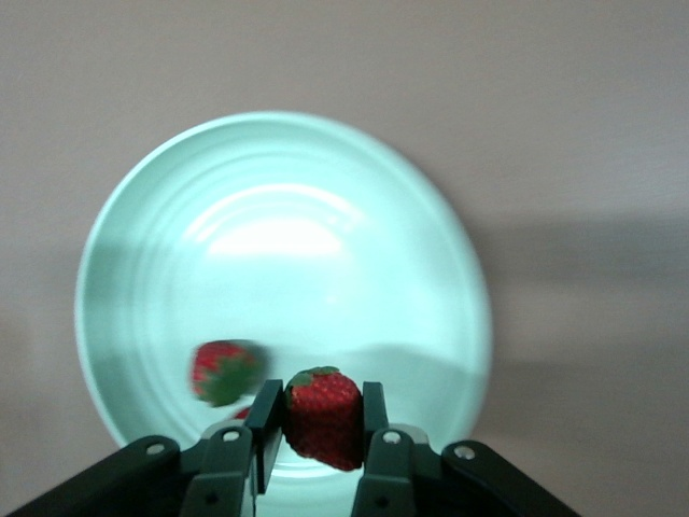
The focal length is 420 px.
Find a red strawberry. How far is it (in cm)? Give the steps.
Location: (324, 422)
Edges: (322, 367), (322, 462)
Apparent span = 462 - 367 = 95 px
True span ≈ 3.1 cm
Distance = focal length * true span / apparent span = 420 * 3.1 / 95 = 13.7 cm
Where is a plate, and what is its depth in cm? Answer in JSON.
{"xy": [278, 231], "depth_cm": 20.6}
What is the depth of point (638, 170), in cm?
18.0
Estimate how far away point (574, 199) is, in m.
0.186
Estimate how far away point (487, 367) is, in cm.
20.0
